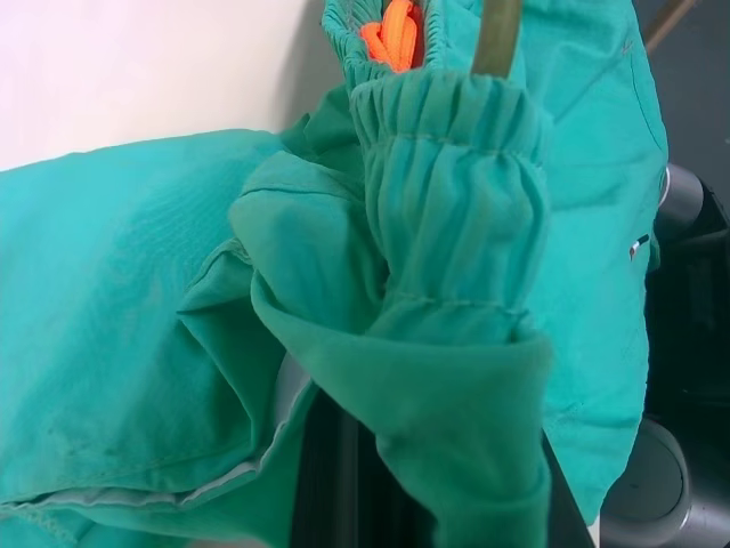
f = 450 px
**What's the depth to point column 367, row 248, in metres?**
0.070

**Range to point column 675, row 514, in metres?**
0.271

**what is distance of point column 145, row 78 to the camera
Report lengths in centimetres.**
19.3

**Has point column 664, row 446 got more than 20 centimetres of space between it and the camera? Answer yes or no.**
Yes

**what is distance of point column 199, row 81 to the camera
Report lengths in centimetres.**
19.7

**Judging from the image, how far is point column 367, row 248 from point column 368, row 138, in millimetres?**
17

